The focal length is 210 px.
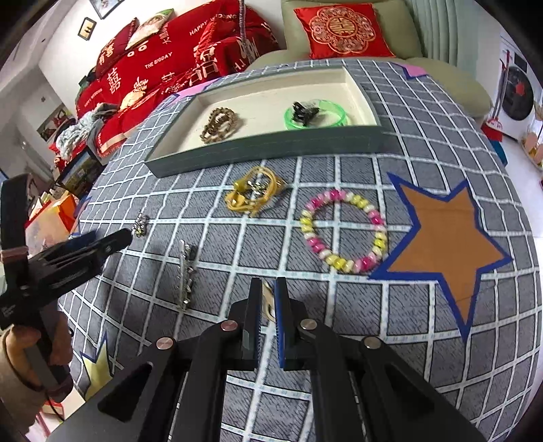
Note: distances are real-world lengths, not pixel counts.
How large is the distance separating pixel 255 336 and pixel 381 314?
0.313 feet

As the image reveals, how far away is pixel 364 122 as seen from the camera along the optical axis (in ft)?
0.687

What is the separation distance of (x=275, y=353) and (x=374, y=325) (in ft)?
0.226

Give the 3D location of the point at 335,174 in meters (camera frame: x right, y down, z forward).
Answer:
(0.065, -0.054, 0.183)

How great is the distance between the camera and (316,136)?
0.180 metres

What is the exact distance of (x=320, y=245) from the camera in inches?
5.79

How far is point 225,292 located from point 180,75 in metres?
1.512

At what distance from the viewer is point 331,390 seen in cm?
4.4

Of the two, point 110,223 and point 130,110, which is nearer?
point 110,223

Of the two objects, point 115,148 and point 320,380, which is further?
point 115,148

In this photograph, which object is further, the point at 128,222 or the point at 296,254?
the point at 128,222

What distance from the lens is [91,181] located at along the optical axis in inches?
21.23

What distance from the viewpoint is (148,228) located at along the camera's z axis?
220 mm

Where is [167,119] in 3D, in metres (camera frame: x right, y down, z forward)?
(-0.228, -0.261, 0.394)

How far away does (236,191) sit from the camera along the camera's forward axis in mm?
198

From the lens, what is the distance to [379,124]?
0.157 m

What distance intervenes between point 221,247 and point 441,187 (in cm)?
21.9
